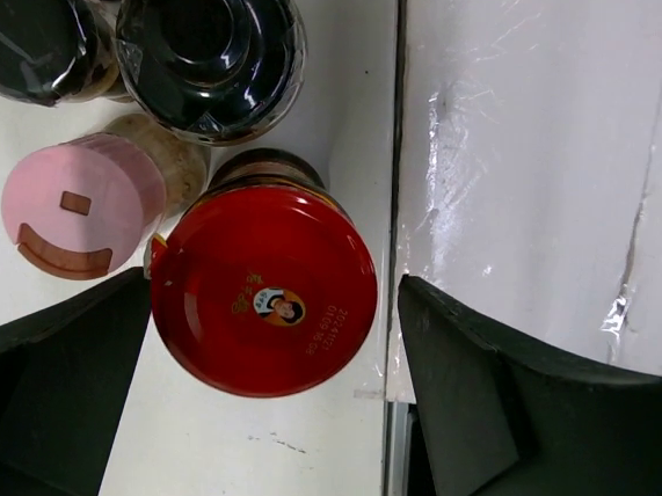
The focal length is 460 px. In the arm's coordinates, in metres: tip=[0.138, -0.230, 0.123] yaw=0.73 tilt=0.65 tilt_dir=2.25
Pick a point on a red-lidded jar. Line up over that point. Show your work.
Red-lidded jar: pixel (262, 290)
Going straight down, the gripper lands at: (272, 281)
Gap right in the picture ≈ -0.003 m
Gap up in the picture ≈ 0.004 m
Picture right, in the arm's axes = (cos(yaw), sin(yaw)) = (cos(0.73), sin(0.73)) = (0.745, 0.667)
Picture up, in the arm's axes = (-sin(yaw), cos(yaw)) = (-0.667, 0.745)
Move = gap right · picture right + gap up · picture up = -0.003 · (0.745, 0.667) + 0.004 · (-0.667, 0.745) = (-0.005, 0.001) m
Goal = tip + move = (0.138, -0.230) + (-0.005, 0.001) = (0.133, -0.229) m
Distance to move = √((-0.005)² + 0.001²) = 0.005 m
Lined up before moving (within 0.02 m)? 0.005 < 0.02, so yes
